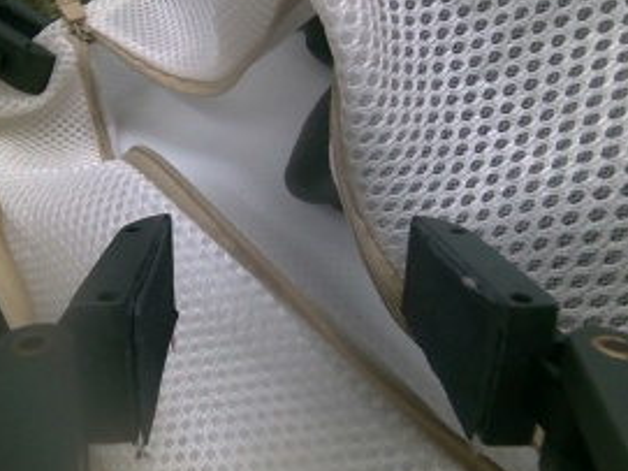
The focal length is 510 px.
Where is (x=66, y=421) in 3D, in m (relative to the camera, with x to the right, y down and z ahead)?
(-0.027, 0.020, 0.051)

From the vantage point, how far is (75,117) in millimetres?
229

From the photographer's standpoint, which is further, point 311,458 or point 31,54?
point 31,54

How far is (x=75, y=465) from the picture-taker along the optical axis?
0.047 metres

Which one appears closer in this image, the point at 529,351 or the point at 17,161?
the point at 529,351

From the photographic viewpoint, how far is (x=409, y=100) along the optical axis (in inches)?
5.67

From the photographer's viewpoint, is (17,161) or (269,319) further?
(17,161)

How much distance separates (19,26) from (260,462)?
22.1cm

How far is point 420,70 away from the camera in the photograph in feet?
0.476

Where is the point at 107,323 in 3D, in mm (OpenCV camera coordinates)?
(-28, 12, 66)

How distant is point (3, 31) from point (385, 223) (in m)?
0.192

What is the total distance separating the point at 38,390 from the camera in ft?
0.180

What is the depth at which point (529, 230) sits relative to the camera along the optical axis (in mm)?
107

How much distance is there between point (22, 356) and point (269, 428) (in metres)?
0.084

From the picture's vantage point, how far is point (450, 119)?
0.427 ft

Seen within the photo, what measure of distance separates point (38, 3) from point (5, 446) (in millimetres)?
311

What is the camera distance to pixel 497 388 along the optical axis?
3.02 inches
